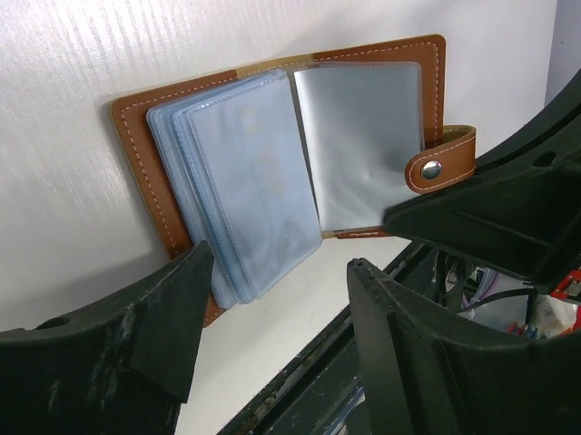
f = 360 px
Input: How much do the fingers need to go left or right to get in line with the leather cover at x=427, y=50? Answer in cm.
Output: The lateral shift required before the jaws line up with the leather cover at x=427, y=50 is 6.3 centimetres right.
Input: How much do the fingers need to go left or right to get in line with the wallet at x=263, y=160? Answer in cm.
Output: The lateral shift required before the jaws line up with the wallet at x=263, y=160 is 0.7 centimetres left.
Input: how far in front of the tool tip is the leather cover at x=427, y=50, along the approach
Answer in cm.
Output: For the fingertips to be even with the leather cover at x=427, y=50, the arm must advance 6.9 centimetres.
Input: Determine the axial distance between the fingertips and the wallet at x=263, y=160. Answer in cm.
Output: Looking down the gripper's axis, the fingertips are behind the wallet at x=263, y=160 by 4.1 centimetres.
